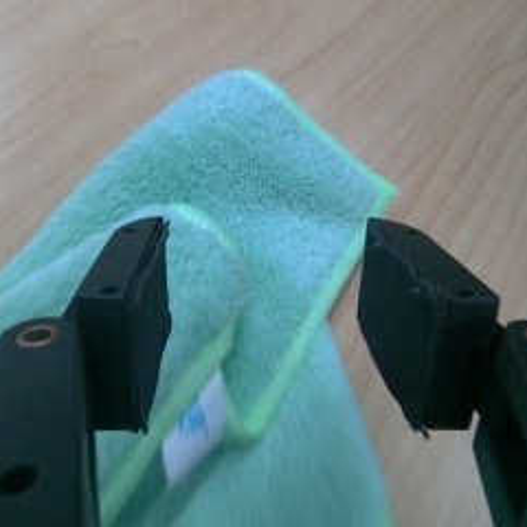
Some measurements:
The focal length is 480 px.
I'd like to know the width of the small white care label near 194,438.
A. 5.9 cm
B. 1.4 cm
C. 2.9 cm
B.
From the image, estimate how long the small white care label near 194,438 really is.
2.9 cm
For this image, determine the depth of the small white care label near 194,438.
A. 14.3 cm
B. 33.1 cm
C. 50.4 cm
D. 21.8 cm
A.
